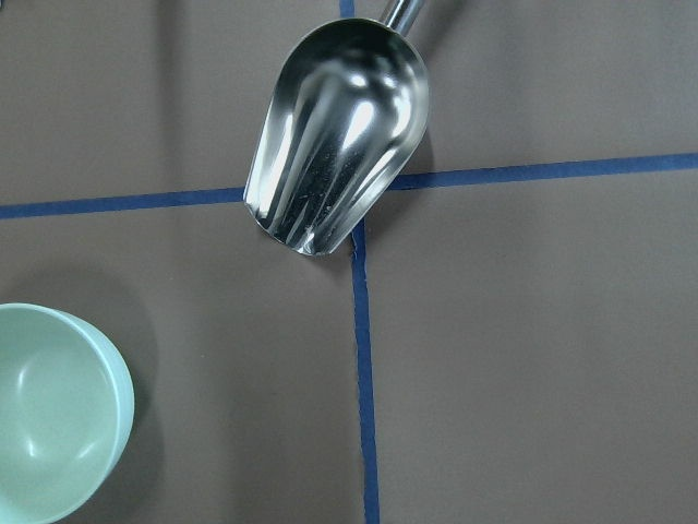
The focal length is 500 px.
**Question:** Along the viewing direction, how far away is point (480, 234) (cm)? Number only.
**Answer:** 33.3

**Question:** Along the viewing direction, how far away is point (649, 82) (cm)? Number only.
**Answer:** 32.3

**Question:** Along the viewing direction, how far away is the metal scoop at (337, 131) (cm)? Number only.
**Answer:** 31.9

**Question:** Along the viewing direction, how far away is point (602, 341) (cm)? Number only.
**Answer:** 32.2

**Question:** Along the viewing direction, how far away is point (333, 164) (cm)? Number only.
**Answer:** 32.2

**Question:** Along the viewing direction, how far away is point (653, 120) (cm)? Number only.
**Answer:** 32.2

